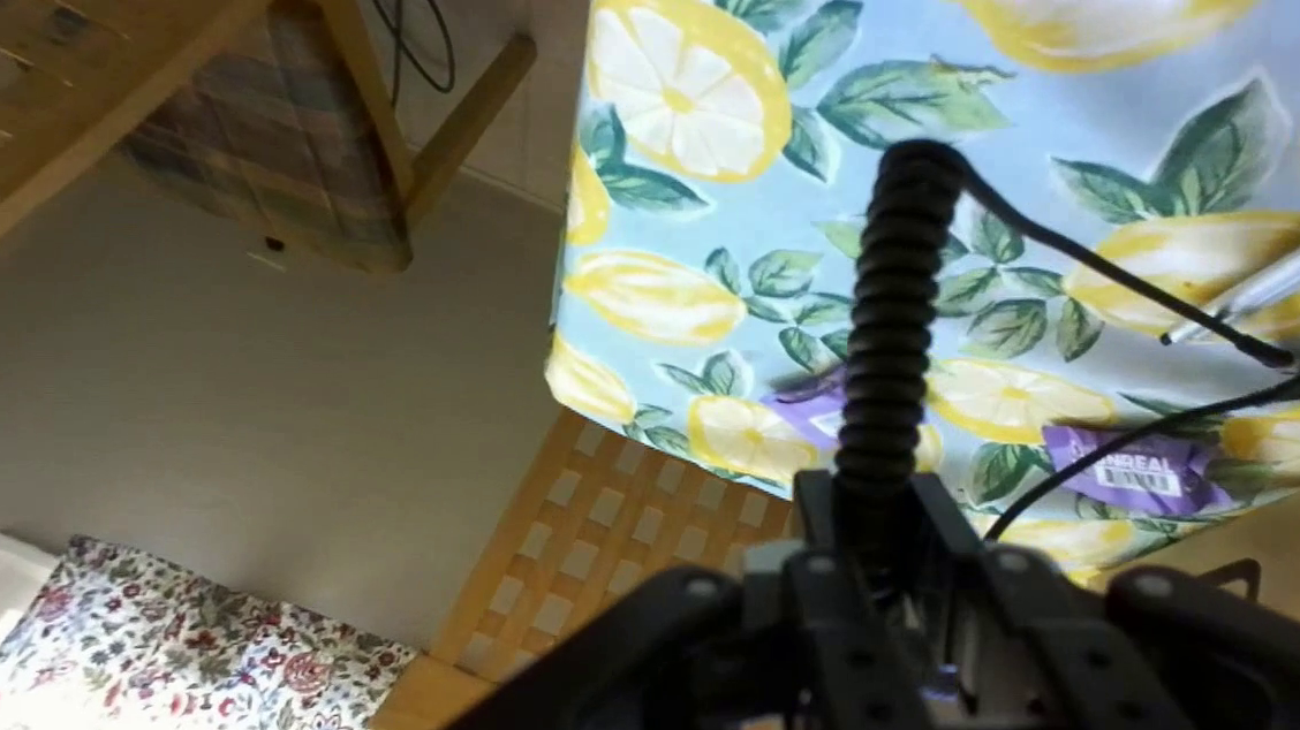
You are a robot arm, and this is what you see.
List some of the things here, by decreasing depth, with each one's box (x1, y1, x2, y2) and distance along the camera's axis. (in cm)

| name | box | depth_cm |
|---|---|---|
| plaid seat cushion | [120, 0, 411, 273] | 83.1 |
| purple snack wrapper | [761, 367, 845, 449] | 40.2 |
| purple snack wrapper | [1042, 426, 1234, 516] | 35.3 |

